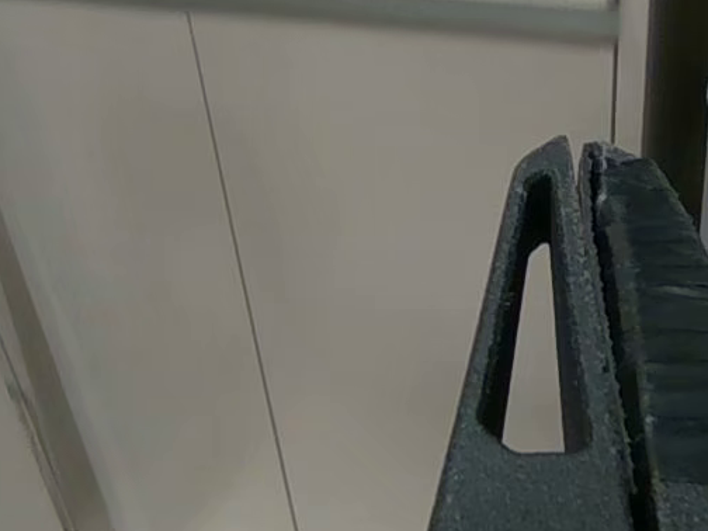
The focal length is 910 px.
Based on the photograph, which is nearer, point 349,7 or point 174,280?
point 349,7

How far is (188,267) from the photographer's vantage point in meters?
0.803

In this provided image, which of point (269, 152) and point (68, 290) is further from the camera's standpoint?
point (68, 290)

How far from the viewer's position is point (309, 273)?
74.4 cm

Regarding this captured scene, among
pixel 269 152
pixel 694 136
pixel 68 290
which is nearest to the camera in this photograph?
pixel 694 136

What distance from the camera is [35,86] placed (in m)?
0.762

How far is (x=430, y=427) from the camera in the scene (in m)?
0.779

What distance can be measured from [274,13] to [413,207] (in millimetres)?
165

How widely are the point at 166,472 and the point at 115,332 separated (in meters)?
0.183

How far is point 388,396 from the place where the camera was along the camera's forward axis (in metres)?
0.782

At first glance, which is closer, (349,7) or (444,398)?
(349,7)

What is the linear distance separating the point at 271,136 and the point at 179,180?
0.107 metres

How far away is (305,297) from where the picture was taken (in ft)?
2.494

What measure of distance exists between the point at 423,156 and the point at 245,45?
0.483 feet

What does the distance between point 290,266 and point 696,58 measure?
0.366 metres

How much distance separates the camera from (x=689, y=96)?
0.536 meters

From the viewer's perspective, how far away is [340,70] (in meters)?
0.621

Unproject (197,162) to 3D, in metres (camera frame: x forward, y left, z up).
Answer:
(0.730, 0.118, 0.082)

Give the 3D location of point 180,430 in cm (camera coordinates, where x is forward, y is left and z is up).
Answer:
(94.3, 16.5, -16.1)

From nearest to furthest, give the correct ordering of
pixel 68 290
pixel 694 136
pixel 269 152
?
pixel 694 136 < pixel 269 152 < pixel 68 290

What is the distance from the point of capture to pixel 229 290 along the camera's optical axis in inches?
31.36

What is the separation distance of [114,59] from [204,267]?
0.186 metres

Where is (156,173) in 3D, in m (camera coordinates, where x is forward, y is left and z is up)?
(0.757, 0.154, 0.075)
